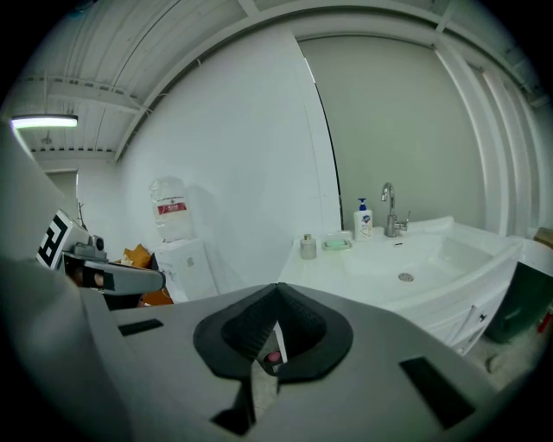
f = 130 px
What's the camera depth reading for the pump bottle at [364, 221]? Give it in centimeters. Leave out the unit. -> 54.2
what depth is the faucet at [390, 209] at
Give it in centimeters. Leave out the unit. -> 52.1
What's the extra depth of point [195, 230] beyond point [350, 213]? Give it in centimeters. Leave out the unit. -> 27.3
Distance between the faucet at [390, 209] and the pump bottle at [364, 221] please
Give it in centimeters. Leave out the unit. -> 16.7
